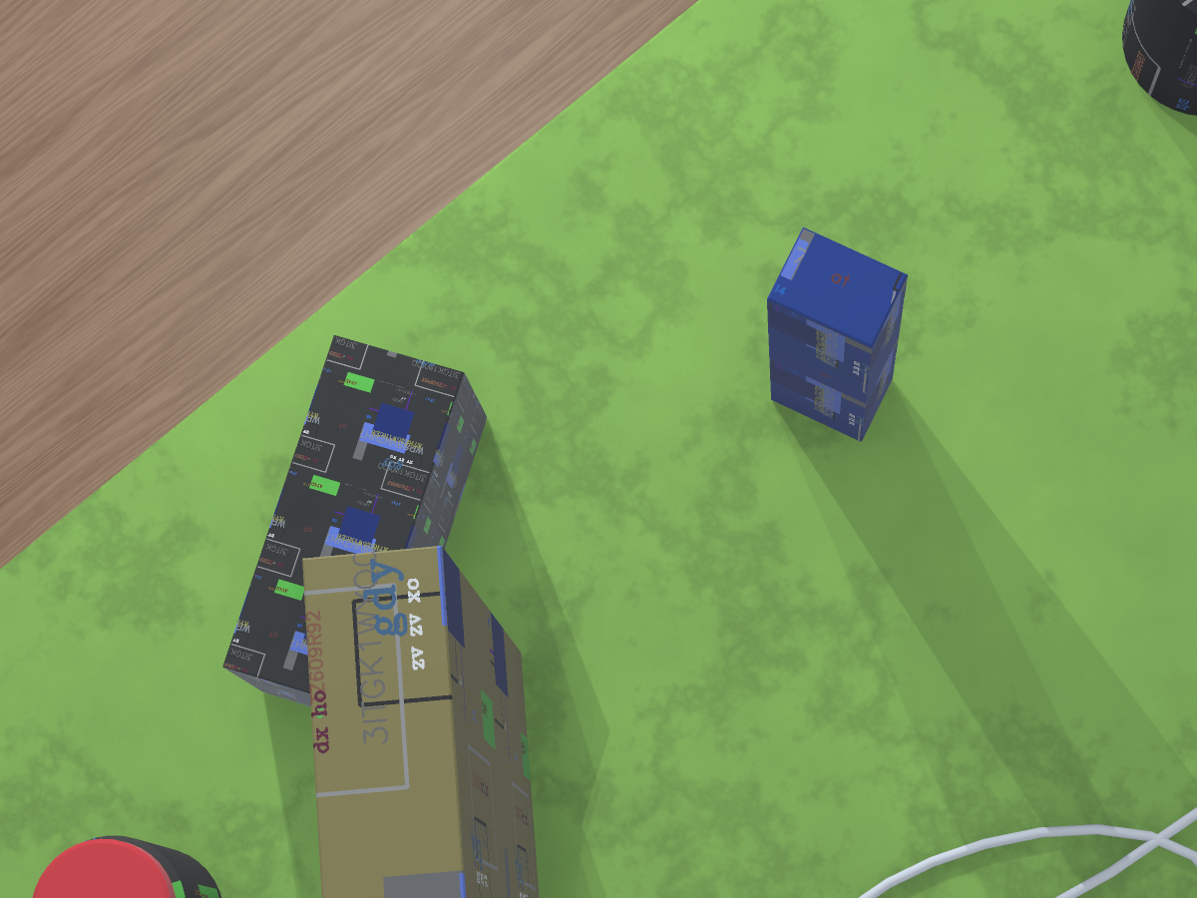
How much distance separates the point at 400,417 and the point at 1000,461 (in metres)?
0.297

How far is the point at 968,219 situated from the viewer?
1.342 m

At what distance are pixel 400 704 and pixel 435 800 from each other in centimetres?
3.8

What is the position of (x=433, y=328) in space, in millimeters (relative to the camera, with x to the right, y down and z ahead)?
(-83, -60, 1350)

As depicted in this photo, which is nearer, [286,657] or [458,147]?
[286,657]

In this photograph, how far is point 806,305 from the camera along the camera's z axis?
44.97 inches

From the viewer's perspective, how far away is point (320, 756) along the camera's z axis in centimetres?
100.6

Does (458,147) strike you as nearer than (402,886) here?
No

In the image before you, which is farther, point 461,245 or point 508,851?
point 461,245

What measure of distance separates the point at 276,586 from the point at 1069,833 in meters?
0.390

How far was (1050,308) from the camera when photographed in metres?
1.330

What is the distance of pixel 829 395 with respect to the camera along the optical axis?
4.133 feet

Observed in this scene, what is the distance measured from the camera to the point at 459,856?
0.995 metres

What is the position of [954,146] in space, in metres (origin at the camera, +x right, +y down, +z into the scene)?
(0.178, -0.152, 1.351)

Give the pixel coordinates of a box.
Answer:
(834,333)

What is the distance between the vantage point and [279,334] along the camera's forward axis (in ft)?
7.330

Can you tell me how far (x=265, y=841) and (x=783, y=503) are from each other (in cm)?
30.0

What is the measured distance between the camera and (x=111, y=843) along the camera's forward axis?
1.198 metres
